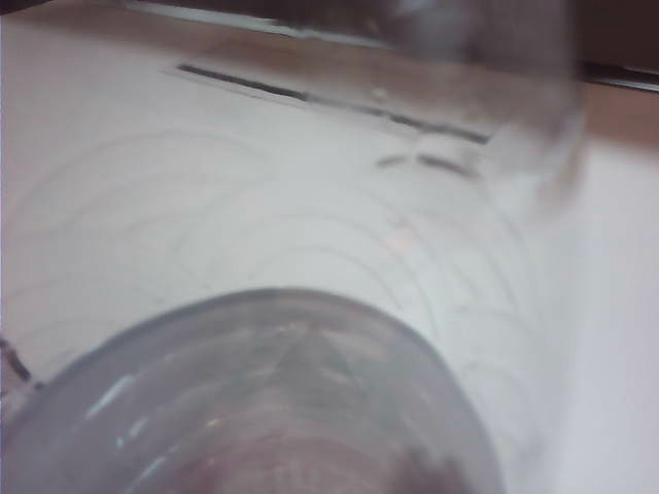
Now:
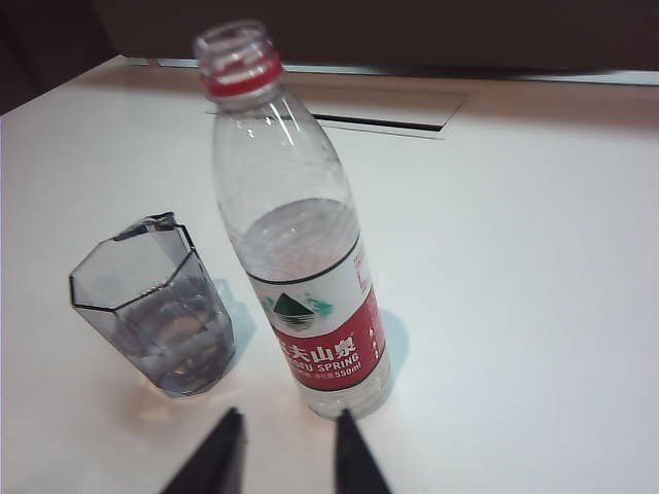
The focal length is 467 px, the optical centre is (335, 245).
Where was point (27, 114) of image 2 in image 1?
out of view
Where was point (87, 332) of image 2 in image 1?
out of view
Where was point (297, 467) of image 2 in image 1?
out of view
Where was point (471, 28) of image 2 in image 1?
out of view
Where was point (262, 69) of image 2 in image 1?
out of view
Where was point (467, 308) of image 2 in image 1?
out of view
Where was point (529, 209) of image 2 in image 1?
out of view
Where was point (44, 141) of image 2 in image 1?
out of view
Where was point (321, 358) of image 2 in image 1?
out of view
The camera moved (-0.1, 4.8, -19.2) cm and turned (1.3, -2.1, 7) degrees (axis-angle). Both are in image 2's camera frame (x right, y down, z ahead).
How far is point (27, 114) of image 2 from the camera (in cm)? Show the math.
Same point in image 1: out of view, so can't triangulate
Estimated depth: about 92.0 cm
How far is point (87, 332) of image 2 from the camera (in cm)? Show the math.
Same point in image 1: out of view, so can't triangulate
Estimated depth: about 40.9 cm
